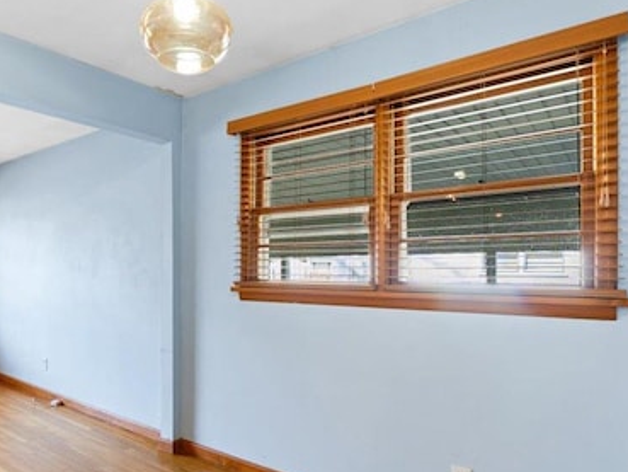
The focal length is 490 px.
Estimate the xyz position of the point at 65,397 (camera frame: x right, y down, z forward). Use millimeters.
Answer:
(-2330, 1517, 4141)

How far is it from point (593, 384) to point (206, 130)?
2521 millimetres

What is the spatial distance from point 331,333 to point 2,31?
2.32 metres

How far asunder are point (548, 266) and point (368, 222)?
0.84m

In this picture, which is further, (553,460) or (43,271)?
(43,271)

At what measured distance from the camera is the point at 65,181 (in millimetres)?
4354

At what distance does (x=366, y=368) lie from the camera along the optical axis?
2.58 metres

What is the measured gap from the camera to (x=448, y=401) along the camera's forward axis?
2.36 meters

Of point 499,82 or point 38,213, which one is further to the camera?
point 38,213

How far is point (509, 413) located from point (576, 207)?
905mm

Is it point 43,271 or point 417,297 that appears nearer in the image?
point 417,297

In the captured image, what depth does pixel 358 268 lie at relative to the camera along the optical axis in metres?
2.72

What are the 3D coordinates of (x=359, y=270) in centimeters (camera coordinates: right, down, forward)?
(23, 19, 271)

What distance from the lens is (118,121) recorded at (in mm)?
2931

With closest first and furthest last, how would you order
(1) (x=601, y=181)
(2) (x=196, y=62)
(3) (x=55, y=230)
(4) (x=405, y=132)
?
(2) (x=196, y=62)
(1) (x=601, y=181)
(4) (x=405, y=132)
(3) (x=55, y=230)

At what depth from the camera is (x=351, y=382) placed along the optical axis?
8.57 ft

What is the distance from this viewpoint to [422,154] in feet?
8.39

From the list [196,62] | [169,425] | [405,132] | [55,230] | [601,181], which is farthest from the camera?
[55,230]

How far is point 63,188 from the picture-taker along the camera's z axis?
4361 millimetres

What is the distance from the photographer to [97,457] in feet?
9.90

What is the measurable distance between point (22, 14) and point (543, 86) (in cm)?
237

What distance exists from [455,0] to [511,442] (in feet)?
6.51

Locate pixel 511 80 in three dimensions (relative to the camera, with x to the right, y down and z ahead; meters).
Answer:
(0.83, -0.67, 2.38)
